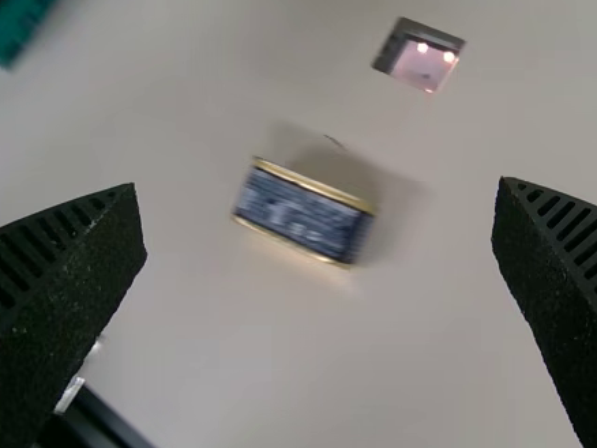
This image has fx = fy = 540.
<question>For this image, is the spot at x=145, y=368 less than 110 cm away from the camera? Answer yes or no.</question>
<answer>Yes</answer>
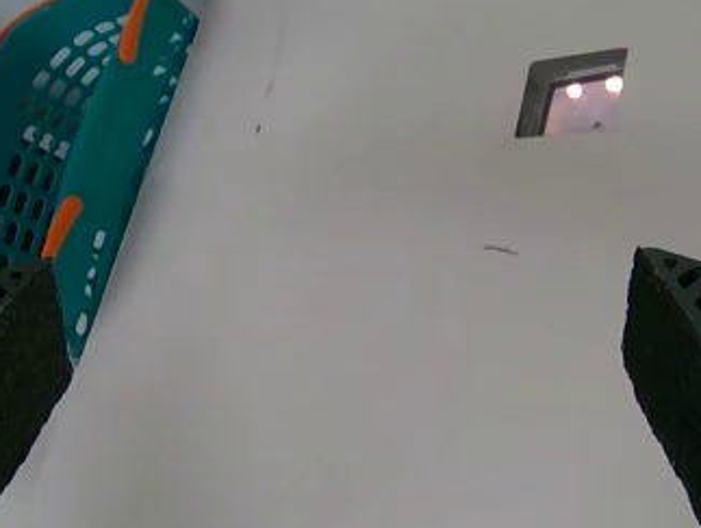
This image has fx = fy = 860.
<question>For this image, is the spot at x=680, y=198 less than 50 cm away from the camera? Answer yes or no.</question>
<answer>Yes</answer>
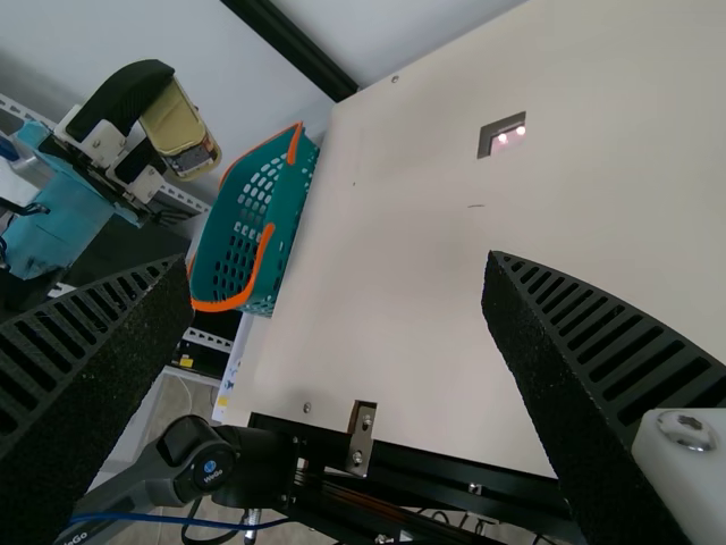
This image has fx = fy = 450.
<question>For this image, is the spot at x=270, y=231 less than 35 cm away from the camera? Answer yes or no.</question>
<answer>No</answer>
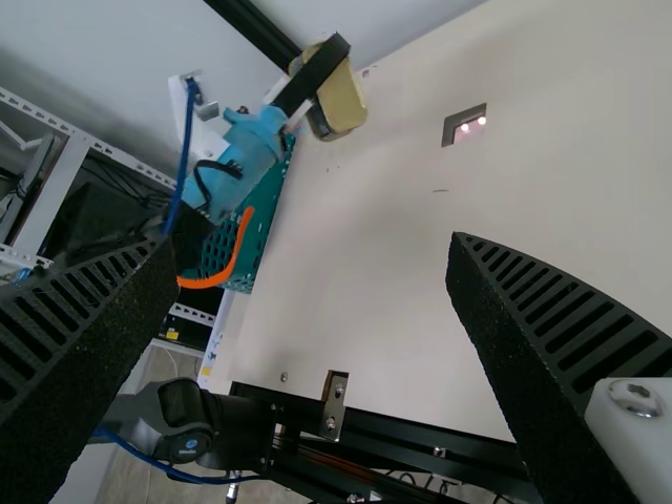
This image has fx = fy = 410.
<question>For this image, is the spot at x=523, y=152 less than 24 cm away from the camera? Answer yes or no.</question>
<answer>No</answer>
